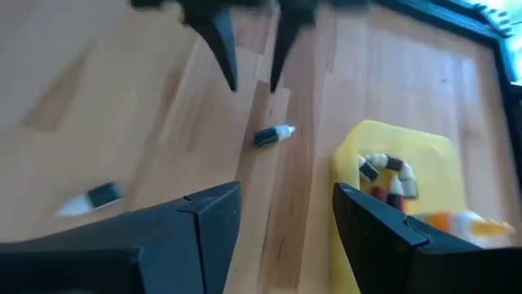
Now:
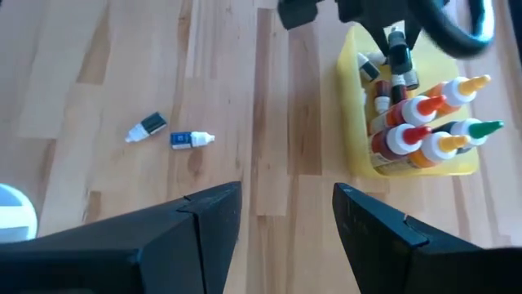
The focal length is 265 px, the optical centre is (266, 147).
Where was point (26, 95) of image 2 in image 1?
out of view
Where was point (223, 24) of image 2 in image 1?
[216, 90]
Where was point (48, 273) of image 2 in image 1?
on the gripper
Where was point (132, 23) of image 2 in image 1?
[112, 69]
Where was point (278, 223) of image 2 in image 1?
out of view
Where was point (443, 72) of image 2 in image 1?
[445, 190]
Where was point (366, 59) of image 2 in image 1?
[365, 161]
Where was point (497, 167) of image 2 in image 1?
out of view
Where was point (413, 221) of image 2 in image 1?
on the gripper
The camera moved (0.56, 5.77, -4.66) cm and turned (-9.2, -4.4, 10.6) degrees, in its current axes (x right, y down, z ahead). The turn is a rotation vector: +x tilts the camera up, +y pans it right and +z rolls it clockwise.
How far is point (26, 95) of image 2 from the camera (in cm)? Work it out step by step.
In image 1: out of view, so can't triangulate
Depth by eye: about 30.2 cm
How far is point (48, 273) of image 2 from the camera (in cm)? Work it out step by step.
In image 1: it moves with the camera, so can't triangulate
Depth by eye: about 3.5 cm
